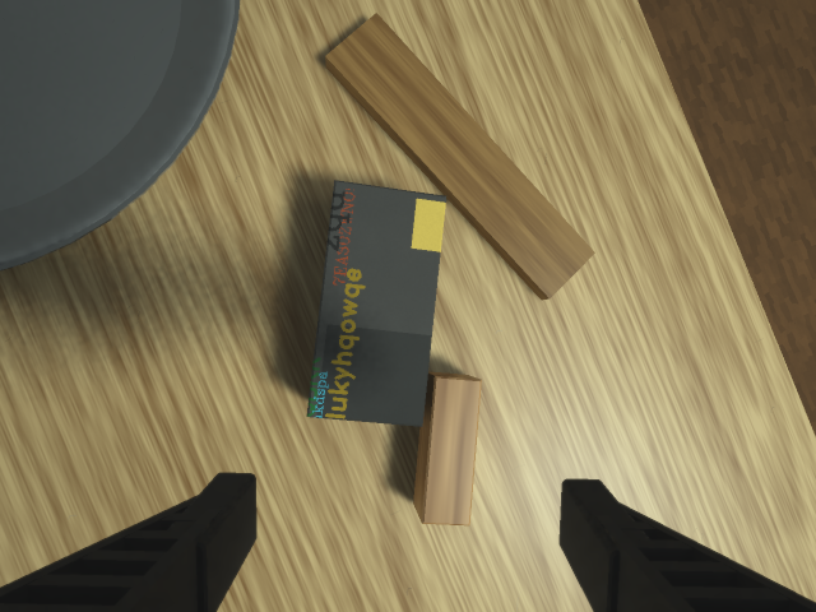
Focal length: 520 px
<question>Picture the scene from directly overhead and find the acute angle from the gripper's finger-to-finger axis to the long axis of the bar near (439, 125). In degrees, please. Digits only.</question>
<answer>45</answer>
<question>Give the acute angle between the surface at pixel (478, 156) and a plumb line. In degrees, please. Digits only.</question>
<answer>90</answer>
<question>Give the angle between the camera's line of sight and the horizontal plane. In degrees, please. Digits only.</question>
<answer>82</answer>
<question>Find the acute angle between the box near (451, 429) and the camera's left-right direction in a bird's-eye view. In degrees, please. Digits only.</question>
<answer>85</answer>
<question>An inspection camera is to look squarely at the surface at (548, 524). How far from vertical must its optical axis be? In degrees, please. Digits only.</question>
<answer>0</answer>
